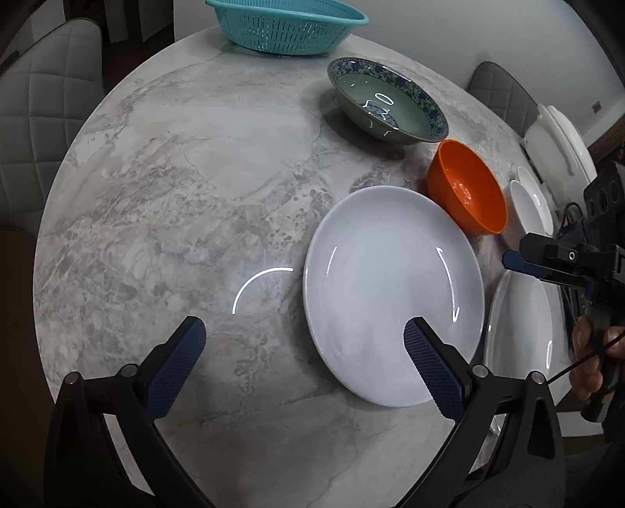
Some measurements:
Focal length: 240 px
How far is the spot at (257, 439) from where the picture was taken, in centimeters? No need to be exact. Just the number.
13

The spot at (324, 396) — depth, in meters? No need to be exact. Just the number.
0.15

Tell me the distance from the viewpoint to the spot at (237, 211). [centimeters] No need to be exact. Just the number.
18

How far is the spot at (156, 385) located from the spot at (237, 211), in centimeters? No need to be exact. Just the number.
14

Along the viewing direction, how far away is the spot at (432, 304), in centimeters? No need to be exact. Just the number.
19

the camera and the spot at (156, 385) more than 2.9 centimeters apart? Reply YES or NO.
YES.

